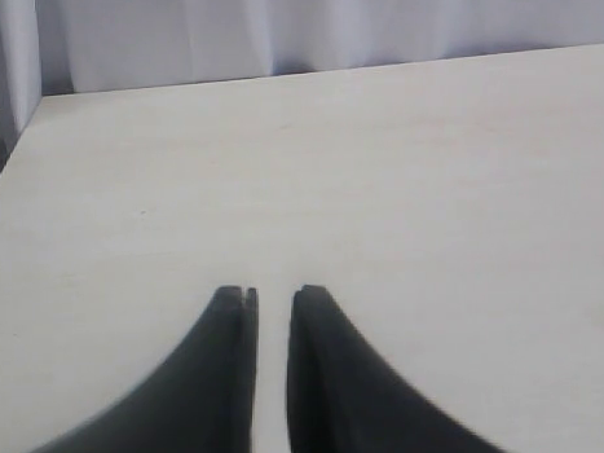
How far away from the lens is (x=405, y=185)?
487 mm

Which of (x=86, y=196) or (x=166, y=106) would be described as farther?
(x=166, y=106)

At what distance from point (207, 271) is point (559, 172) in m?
0.28

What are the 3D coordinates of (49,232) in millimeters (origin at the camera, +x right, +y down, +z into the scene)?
(-183, 4, 457)

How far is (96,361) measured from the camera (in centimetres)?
35.8

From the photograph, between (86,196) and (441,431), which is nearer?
(441,431)

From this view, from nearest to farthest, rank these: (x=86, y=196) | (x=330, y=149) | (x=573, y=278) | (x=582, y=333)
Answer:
1. (x=582, y=333)
2. (x=573, y=278)
3. (x=86, y=196)
4. (x=330, y=149)

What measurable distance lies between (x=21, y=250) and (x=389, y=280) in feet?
0.83

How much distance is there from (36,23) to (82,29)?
0.04 meters

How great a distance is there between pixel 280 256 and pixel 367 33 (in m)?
0.33

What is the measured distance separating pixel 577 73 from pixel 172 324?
0.48 metres

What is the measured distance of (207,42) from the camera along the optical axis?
624 mm

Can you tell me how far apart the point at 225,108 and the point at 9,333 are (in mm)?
305

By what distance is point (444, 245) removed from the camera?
429 mm

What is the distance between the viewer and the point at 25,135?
579mm

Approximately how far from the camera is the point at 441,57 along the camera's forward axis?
2.271ft

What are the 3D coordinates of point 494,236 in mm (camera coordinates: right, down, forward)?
(129, 6, 434)

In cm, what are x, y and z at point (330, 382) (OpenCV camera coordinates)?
(0.4, 2.0, 8.3)

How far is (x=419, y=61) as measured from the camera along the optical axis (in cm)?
68.6

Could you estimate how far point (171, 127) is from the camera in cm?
57.9

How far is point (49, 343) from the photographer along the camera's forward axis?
1.217ft

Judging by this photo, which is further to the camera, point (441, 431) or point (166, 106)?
point (166, 106)

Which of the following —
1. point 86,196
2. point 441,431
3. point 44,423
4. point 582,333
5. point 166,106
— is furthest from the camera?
point 166,106
